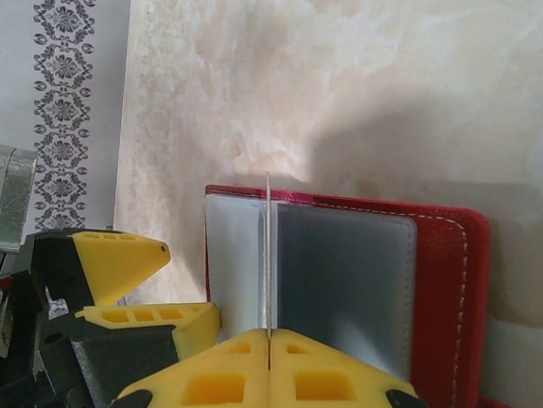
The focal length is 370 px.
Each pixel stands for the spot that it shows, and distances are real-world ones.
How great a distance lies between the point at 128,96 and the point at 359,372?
471mm

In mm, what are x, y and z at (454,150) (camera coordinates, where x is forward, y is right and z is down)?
(90, 44, -13)

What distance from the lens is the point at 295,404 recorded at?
6.0 centimetres

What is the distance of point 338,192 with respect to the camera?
0.413ft

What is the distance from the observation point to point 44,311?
0.629 ft

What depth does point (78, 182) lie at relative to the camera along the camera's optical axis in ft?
1.889

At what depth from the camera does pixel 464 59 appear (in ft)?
0.289

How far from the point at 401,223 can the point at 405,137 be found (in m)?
0.030

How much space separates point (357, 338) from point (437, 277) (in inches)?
1.20

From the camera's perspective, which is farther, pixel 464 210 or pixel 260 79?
pixel 260 79

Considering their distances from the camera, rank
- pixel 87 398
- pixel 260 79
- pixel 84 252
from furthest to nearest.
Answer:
pixel 84 252, pixel 260 79, pixel 87 398

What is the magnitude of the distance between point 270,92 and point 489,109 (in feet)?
0.328

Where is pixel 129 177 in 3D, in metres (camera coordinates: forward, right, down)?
(0.454, -0.174, -0.032)

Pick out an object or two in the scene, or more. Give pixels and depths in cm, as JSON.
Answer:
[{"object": "card holder", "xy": [448, 290], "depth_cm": 7.9}]

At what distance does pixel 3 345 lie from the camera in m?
0.145

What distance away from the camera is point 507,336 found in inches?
3.11

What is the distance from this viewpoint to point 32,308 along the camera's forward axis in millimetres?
186

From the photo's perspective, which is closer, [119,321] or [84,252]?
[119,321]
